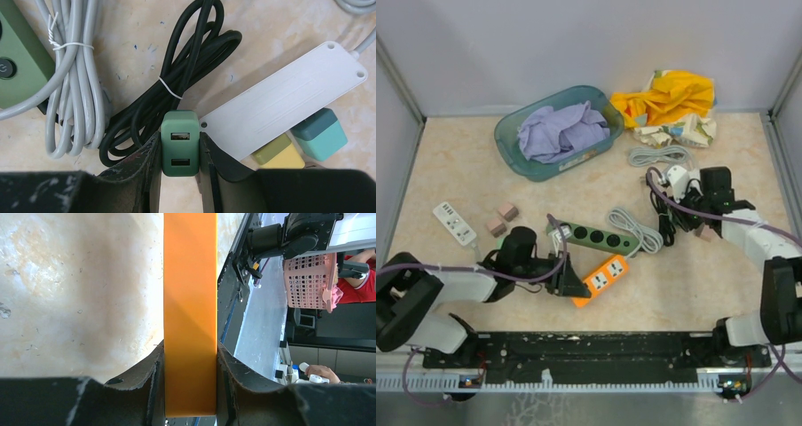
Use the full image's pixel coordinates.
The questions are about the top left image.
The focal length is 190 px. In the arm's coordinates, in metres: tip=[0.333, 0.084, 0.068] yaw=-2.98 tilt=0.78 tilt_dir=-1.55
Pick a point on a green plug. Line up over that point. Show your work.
Green plug: pixel (179, 132)
Where the gripper would land: (182, 134)
Gap right in the image ~ -0.006 m
Gap up in the image ~ 0.007 m
Image right, in the arm's axes = (cos(yaw), sin(yaw)) = (cos(-2.98), sin(-2.98)) = (-0.987, -0.161)
Image up, in the arm's axes = (-sin(yaw), cos(yaw)) = (0.161, -0.987)
Move = gap right * image right + gap up * image up = -0.006 * (-0.987, -0.161) + 0.007 * (0.161, -0.987) = (0.007, -0.006) m
Goal = tip + move = (0.333, 0.084) + (0.007, -0.006) = (0.340, 0.078) m
Length of the move = sqrt(0.007**2 + (-0.006)**2) = 0.009 m
Already lined up (within 0.02 m)? 0.009 < 0.02, so yes
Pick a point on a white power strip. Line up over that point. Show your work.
White power strip: pixel (283, 106)
Where the gripper would land: (182, 134)
Gap right in the image ~ 0.092 m
Gap up in the image ~ 0.020 m
Image right, in the arm's axes = (cos(yaw), sin(yaw)) = (cos(-2.98), sin(-2.98)) = (-0.987, -0.161)
Image up, in the arm's axes = (-sin(yaw), cos(yaw)) = (0.161, -0.987)
Move = gap right * image right + gap up * image up = 0.092 * (-0.987, -0.161) + 0.020 * (0.161, -0.987) = (-0.088, -0.035) m
Goal = tip + move = (0.333, 0.084) + (-0.088, -0.035) = (0.245, 0.049) m
Length of the move = sqrt((-0.088)**2 + (-0.035)**2) = 0.095 m
Already lined up (within 0.02 m)? 0.095 >= 0.02, so no
